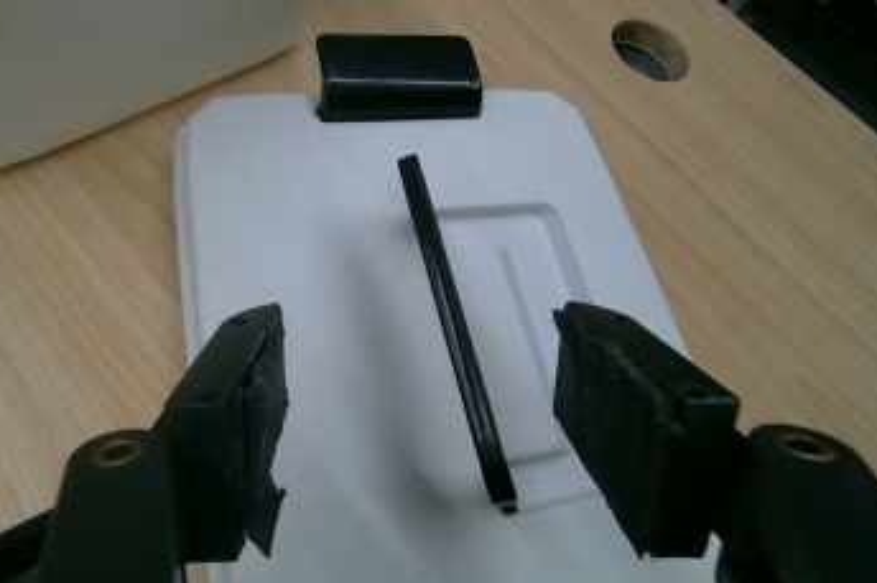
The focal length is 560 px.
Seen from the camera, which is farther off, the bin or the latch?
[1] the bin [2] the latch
[2]
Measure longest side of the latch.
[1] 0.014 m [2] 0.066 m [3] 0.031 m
[2]
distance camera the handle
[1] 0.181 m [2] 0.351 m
[1]
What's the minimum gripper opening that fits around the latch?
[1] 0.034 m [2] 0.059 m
[1]
